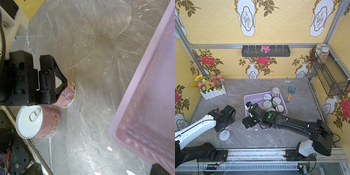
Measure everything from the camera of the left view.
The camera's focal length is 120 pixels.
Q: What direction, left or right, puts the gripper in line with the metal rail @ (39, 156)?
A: left
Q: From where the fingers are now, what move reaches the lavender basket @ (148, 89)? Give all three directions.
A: right: 116 mm, up: 2 mm, forward: 172 mm
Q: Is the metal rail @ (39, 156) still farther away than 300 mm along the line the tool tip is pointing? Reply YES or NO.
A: NO
